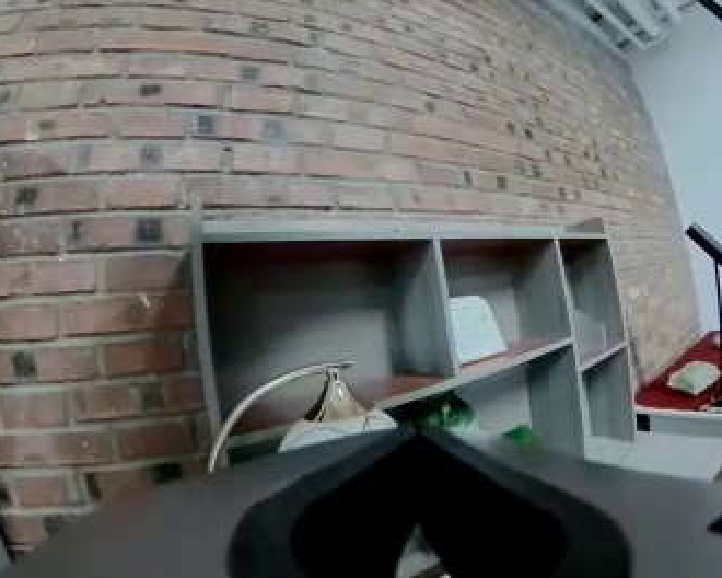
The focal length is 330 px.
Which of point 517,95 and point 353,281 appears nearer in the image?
point 353,281

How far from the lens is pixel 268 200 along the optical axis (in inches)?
20.82

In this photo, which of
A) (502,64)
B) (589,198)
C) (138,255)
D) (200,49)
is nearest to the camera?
(138,255)

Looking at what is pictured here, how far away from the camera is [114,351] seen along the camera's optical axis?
0.41 metres

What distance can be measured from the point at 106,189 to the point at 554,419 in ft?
3.06

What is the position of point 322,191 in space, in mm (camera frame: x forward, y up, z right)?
(575, 173, -71)

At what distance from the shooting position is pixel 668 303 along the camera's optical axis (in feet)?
4.56

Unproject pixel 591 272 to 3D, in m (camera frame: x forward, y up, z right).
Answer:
(0.738, 0.035, 0.603)

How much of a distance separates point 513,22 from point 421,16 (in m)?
0.64

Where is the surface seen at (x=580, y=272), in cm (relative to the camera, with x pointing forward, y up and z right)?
(75.9, 3.7, 58.2)

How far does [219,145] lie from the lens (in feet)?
1.64

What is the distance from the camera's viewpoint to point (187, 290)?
0.46 metres

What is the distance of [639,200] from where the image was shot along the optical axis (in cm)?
144.8

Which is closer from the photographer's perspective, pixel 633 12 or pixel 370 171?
pixel 370 171

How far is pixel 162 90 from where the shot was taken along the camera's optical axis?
1.515 feet

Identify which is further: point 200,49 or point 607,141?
point 607,141

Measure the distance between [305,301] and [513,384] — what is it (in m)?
0.49

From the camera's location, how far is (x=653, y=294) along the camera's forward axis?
130.2 cm

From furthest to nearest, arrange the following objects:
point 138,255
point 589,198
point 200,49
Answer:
1. point 589,198
2. point 200,49
3. point 138,255

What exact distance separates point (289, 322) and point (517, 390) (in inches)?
20.56

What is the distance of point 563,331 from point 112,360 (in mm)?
782

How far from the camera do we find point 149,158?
449mm

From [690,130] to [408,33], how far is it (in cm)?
187.3
